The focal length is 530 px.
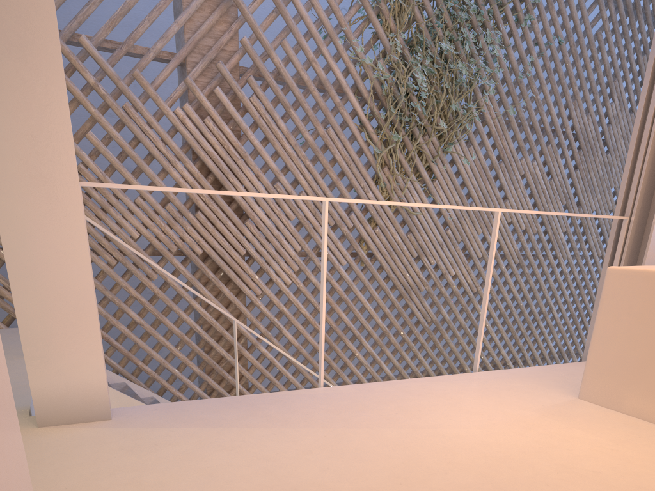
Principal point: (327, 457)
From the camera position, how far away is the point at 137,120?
7.16 feet

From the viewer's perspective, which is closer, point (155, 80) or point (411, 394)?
point (411, 394)

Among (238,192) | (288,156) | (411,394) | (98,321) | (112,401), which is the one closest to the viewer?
(98,321)

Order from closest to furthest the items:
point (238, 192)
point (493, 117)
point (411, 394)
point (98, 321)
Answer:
point (98, 321)
point (238, 192)
point (411, 394)
point (493, 117)

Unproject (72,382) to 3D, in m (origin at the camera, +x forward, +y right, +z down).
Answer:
(1.13, -0.55, -0.16)

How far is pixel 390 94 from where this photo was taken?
8.79 ft

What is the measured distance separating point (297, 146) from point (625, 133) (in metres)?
2.70

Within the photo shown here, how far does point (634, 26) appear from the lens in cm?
345

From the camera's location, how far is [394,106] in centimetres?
282

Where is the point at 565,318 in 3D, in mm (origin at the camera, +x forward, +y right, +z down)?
(4141, 1870, -1089)

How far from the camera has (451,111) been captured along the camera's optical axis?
292cm

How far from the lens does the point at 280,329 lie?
286 cm

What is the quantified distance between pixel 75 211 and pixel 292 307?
3486 millimetres

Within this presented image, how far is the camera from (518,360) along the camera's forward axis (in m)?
4.01

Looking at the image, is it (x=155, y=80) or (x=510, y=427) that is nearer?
(x=510, y=427)

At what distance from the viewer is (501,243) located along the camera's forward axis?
11.5 feet

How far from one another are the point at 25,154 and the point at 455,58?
286 cm

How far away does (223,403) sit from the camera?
133 centimetres

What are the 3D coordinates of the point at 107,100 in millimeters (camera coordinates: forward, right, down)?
(2105, -879, -1428)

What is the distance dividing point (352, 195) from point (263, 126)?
1987 millimetres

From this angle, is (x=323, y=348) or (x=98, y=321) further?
(x=323, y=348)

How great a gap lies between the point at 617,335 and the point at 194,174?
1.95 meters

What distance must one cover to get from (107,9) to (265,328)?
228 cm
